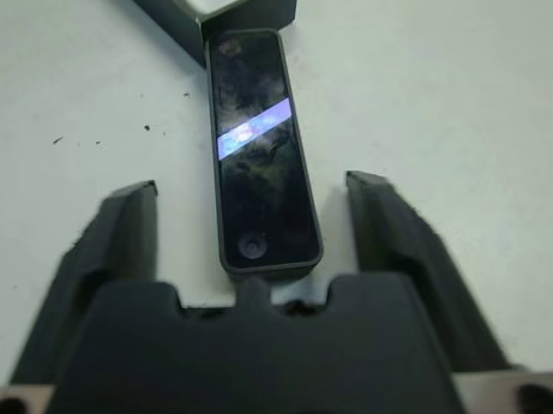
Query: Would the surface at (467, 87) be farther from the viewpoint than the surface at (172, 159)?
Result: Yep
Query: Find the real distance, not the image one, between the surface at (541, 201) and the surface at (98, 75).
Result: Approximately 16.9 cm
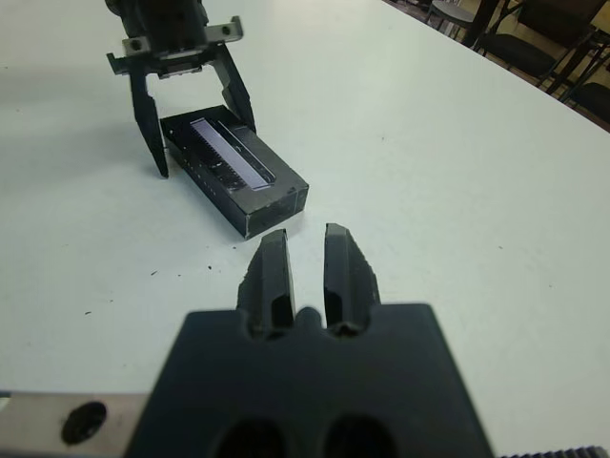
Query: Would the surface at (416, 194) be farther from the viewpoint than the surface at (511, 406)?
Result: Yep
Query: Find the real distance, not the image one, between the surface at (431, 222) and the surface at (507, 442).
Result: Approximately 15.5 cm
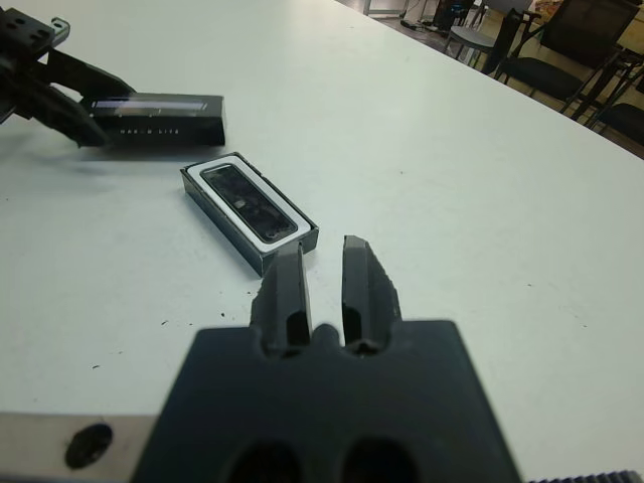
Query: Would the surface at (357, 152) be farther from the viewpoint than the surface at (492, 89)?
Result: Nope
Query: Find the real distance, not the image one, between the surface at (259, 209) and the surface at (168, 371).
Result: Approximately 11.3 cm
